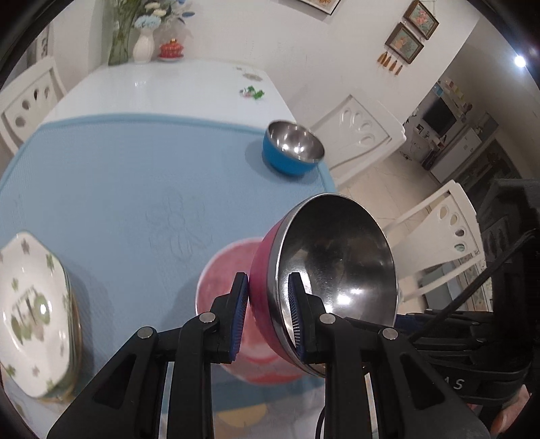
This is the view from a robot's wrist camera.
Prompt: please estimate depth for the point at column 436, row 262
[a] 12.6 inches
[b] 26.2 inches
Response: [b] 26.2 inches

Prompt: I need to know which is nearer the camera, the point at column 151, row 85 or the point at column 372, row 134.
[a] the point at column 372, row 134
[b] the point at column 151, row 85
Response: [b] the point at column 151, row 85

Prompt: Distance of the point at column 168, row 232 from the lens?
[a] 9.8 inches
[b] 1.1 inches
[c] 2.3 inches
[d] 4.8 inches
Response: [a] 9.8 inches

Prompt: which is nearer, the point at column 128, row 142 or the point at column 242, row 143
[a] the point at column 128, row 142
[b] the point at column 242, row 143
Response: [a] the point at column 128, row 142

Prompt: Straight-line distance, the point at column 130, row 283 to the point at column 242, row 143?
[a] 8.8 inches
[b] 12.8 inches
[c] 6.1 inches
[d] 4.2 inches
Response: [b] 12.8 inches

Prompt: What's the range from the camera to the point at column 130, row 283?
[a] 1.5 inches
[b] 7.7 inches
[c] 2.6 inches
[d] 4.5 inches
Response: [b] 7.7 inches

